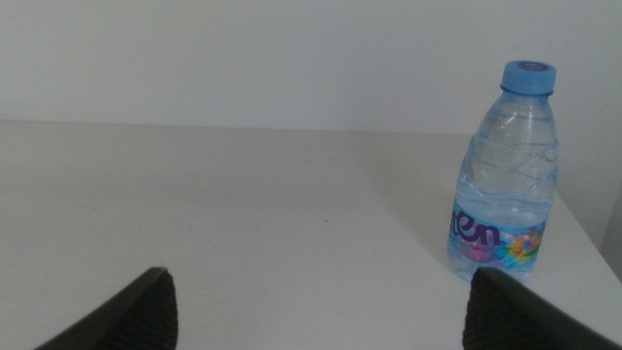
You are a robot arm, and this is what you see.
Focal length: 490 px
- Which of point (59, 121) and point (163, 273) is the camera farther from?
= point (59, 121)
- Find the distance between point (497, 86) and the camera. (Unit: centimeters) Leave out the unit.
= 60.2
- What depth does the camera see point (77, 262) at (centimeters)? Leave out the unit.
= 40.2
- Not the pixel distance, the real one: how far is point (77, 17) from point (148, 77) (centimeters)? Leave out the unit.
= 10.9
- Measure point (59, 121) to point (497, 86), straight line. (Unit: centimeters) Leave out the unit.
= 57.3
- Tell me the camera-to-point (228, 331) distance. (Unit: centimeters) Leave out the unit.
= 33.8
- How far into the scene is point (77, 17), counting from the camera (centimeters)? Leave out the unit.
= 60.1
